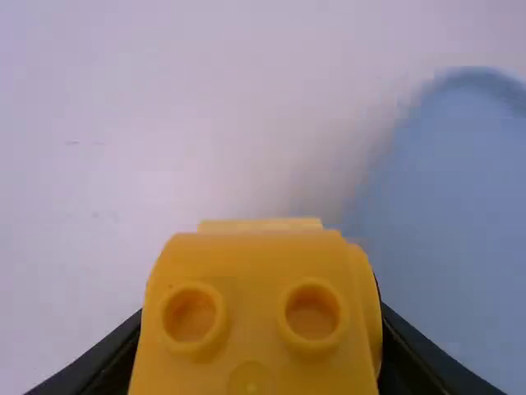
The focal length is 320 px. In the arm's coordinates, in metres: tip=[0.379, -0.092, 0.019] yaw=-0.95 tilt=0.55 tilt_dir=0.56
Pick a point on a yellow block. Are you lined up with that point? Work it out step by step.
Yellow block: pixel (256, 355)
Where the gripper would land: (266, 319)
Gap right in the image ≈ -0.003 m
Gap up in the image ≈ 0.005 m, after correcting for the viewing angle (in raw pixels, the point is below the landing spot)
Image right, in the arm's axes = (cos(yaw), sin(yaw)) = (cos(-0.95), sin(-0.95)) = (0.582, -0.813)
Image up, in the arm's axes = (-sin(yaw), cos(yaw)) = (0.813, 0.582)
Move = gap right · image right + gap up · image up = -0.003 · (0.582, -0.813) + 0.005 · (0.813, 0.582) = (0.002, 0.005) m
New position = tip + move = (0.379, -0.092) + (0.002, 0.005) = (0.381, -0.087) m
Distance to move = √(0.002² + 0.005²) = 0.005 m
Lined up (within 0.02 m)? 0.005 < 0.02, so yes
